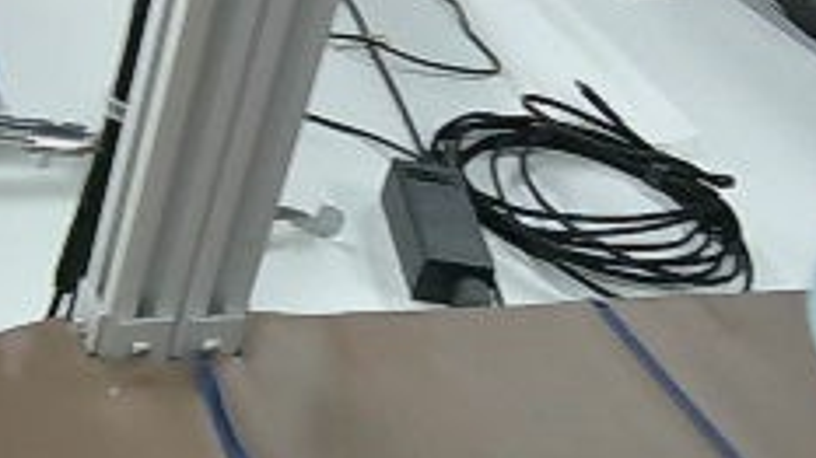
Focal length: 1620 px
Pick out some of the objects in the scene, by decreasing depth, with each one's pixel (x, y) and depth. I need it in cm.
coiled black cable: [698, 242]; 106.5 cm
black power adapter: [436, 229]; 93.1 cm

